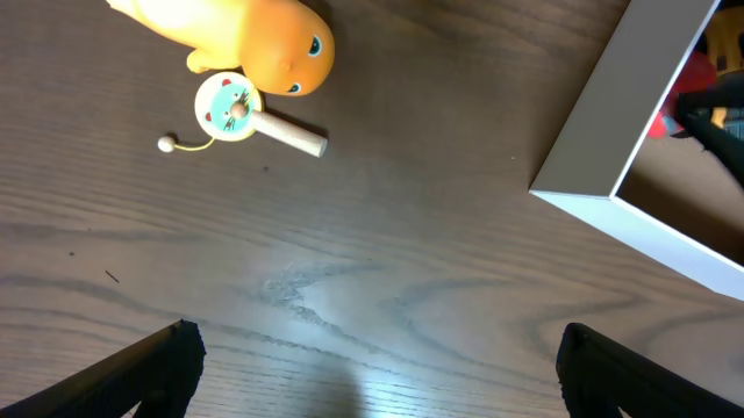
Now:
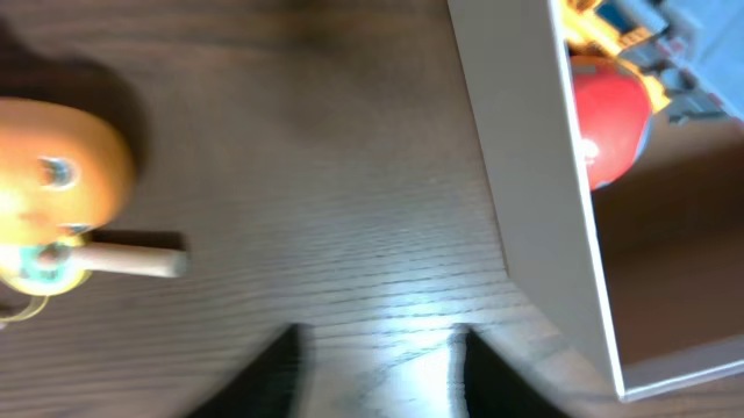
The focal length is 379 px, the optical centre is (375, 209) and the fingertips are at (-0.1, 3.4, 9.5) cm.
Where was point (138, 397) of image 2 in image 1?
[239, 245]
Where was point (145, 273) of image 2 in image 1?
[296, 145]
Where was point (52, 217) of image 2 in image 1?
[296, 72]
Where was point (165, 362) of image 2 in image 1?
[270, 223]
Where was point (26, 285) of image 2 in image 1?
[206, 125]
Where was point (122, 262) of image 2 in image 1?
[286, 132]
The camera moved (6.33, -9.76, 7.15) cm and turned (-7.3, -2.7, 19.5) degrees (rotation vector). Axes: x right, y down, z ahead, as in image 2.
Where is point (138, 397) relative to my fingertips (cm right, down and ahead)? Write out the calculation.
In image 1: (239, 245)
Lens distortion: small
Corrected for the turn = (239, 245) rotated by (7.3, 2.7, -19.5) degrees = (271, 237)
Shift in y = 237 - 397 = -160 px
Pixels from centre = 237 - 209 = 28 px
Depth = (focal length * move down - pixels from centre * move ahead) / shift = (379 * (-9.76) - 28 * 7.15) / (-160) = (-3699.04 - 200.2) / (-160) = -3899.24 / (-160) = 24.4 cm
Right of the camera: about -15.4 cm
Down from the camera: about 12.3 cm
Offset = (right, down, depth) - fingertips = (-15.4, 12.3, 24.4) - (-0.1, 3.4, 9.5) = (-15.3, 8.9, 14.9) cm
Between the fingers? no
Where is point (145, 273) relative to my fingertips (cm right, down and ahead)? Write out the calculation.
In image 1: (296, 145)
Lens distortion: small
Corrected for the turn = (296, 145) rotated by (7.3, 2.7, -19.5) degrees = (287, 124)
Shift in y = 124 - 273 = -149 px
Pixels from centre = 124 - 209 = -85 px
Depth = (focal length * move down - pixels from centre * move ahead) / shift = (379 * (-9.76) - (-85) * 7.15) / (-149) = (-3699.04 - (-607.75)) / (-149) = -3091.29 / (-149) = 20.7 cm
Right of the camera = (x - centre x) * depth / focal length = (145 - 375) * 20.7 / 379 = -12.6 cm
Down from the camera = (y - centre y) * depth / focal length = (273 - 209) * 20.7 / 379 = 3.5 cm
Offset = (right, down, depth) - fingertips = (-12.6, 3.5, 20.7) - (-0.1, 3.4, 9.5) = (-12.5, 0.1, 11.2) cm
Between the fingers? no
